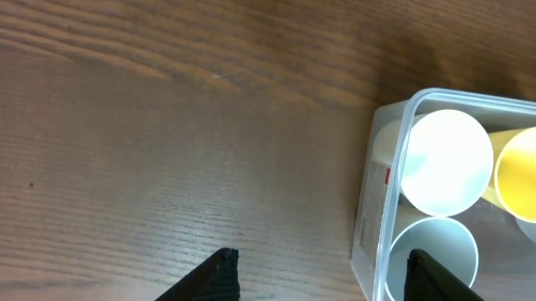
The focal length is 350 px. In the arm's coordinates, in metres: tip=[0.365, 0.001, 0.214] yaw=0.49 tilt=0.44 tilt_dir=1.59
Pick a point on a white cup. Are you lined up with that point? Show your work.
White cup: at (450, 156)
Spot straight below the gripper: (263, 165)
Offset right in the image ≈ 0.135 m
Offset up in the image ≈ 0.014 m
Image right, in the arm's axes = (cos(yaw), sin(yaw)) = (cos(0.49), sin(0.49)) = (0.882, 0.471)
Image up, in the arm's axes = (-sin(yaw), cos(yaw)) = (-0.471, 0.882)
Move = offset right · image right + offset up · image up = 0.135 · (0.882, 0.471) + 0.014 · (-0.471, 0.882) = (0.112, 0.076) m
Goal = tip + move = (0.365, 0.001) + (0.112, 0.076) = (0.477, 0.077) m
Distance to move = √(0.112² + 0.076²) = 0.135 m
Lined up (within 0.02 m)? 0.135 ≥ 0.02, so no
